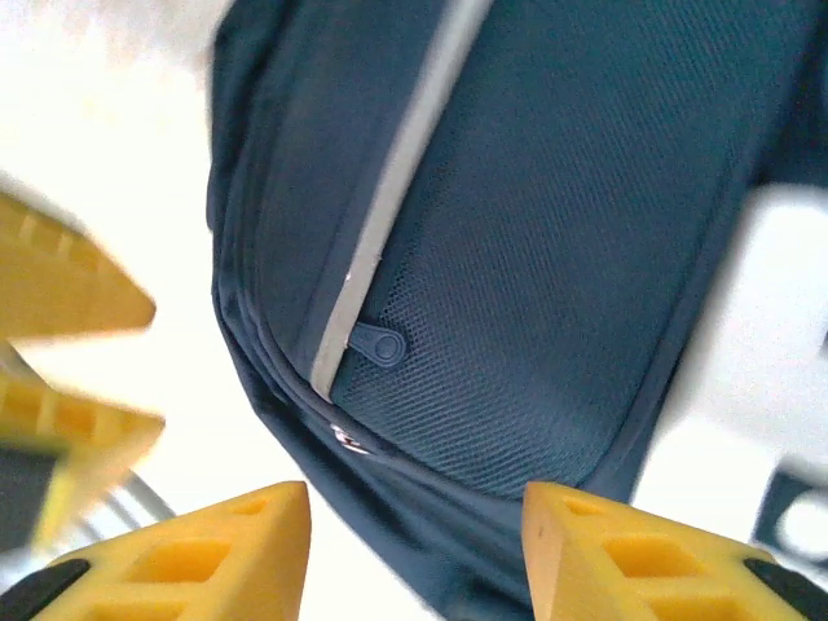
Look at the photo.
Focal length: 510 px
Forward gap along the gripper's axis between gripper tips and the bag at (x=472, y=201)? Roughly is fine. 11 cm or so.
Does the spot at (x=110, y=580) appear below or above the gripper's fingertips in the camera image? The spot at (x=110, y=580) appears below the gripper's fingertips in the camera image.
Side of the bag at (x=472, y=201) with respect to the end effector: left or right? For the bag at (x=472, y=201), it's right.
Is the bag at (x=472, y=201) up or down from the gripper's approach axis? The gripper should go up.
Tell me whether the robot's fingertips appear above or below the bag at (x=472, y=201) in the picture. In the picture, the robot's fingertips are below the bag at (x=472, y=201).
